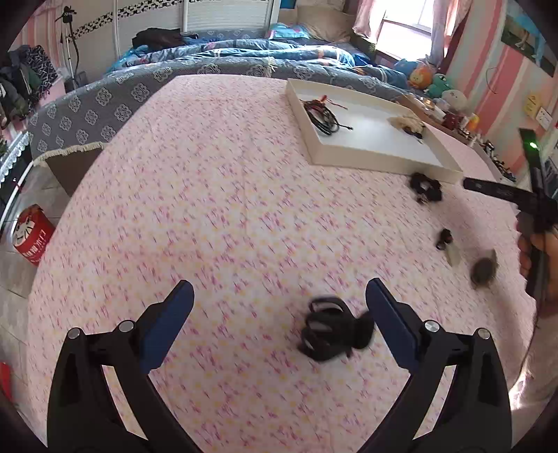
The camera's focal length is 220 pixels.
The estimated depth of point <232, 73> from the camera is sixty-two centimetres.
Checking point <340, 189> against point <170, 200>, the farther from the camera turns out to be point <340, 189>.
Taking depth into account, point <340, 189> and point <400, 273> are twelve centimetres apart.
Looking through the camera, point <259, 363> is about thirteen centimetres away.
The range from the camera to point <357, 240> is twenty-one centimetres.
